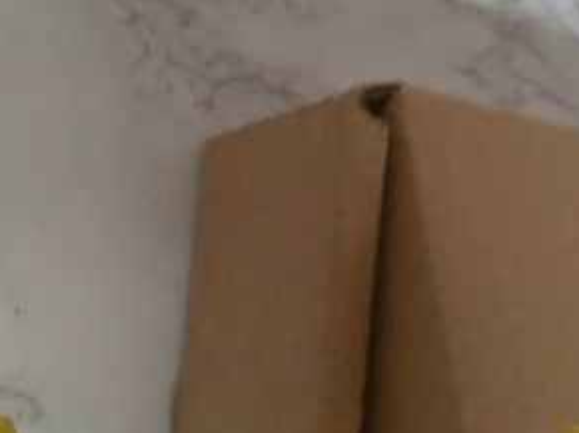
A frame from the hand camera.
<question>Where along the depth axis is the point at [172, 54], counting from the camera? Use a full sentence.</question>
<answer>The z-distance from the camera to the point at [172, 54] is 6 in.</answer>
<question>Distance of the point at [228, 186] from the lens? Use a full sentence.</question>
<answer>The scene depth at the point at [228, 186] is 6 in.</answer>
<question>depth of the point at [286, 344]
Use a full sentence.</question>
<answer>The z-distance from the camera to the point at [286, 344] is 5 in.</answer>
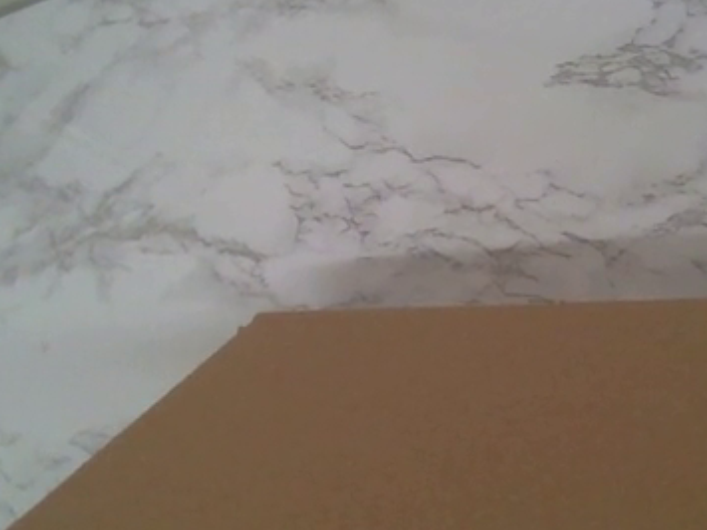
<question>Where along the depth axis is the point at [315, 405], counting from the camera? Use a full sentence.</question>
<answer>The z-distance from the camera to the point at [315, 405] is 10 in.</answer>
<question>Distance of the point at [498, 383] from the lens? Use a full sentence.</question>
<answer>The scene depth at the point at [498, 383] is 9 in.</answer>
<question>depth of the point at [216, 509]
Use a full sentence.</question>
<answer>The z-distance from the camera to the point at [216, 509] is 9 in.</answer>
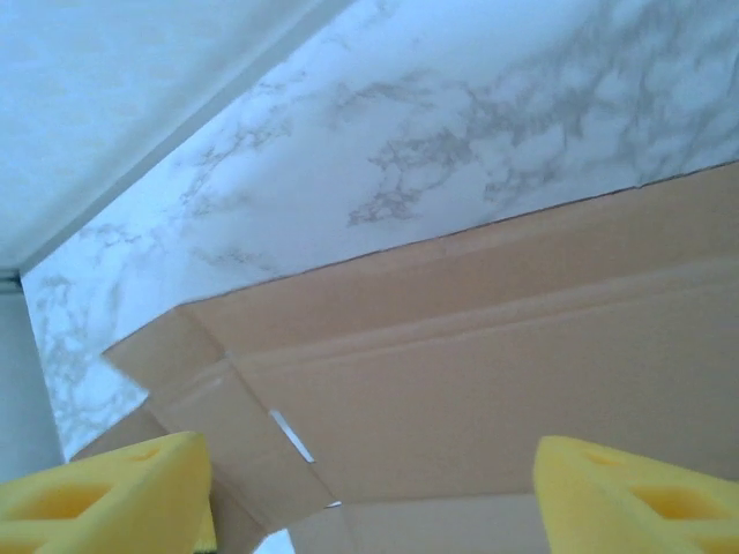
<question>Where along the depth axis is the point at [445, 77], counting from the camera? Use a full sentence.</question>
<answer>The z-distance from the camera to the point at [445, 77] is 13 in.</answer>
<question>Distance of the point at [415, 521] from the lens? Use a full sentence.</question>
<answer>The scene depth at the point at [415, 521] is 12 in.</answer>
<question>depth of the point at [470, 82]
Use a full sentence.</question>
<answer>The z-distance from the camera to the point at [470, 82] is 13 in.</answer>
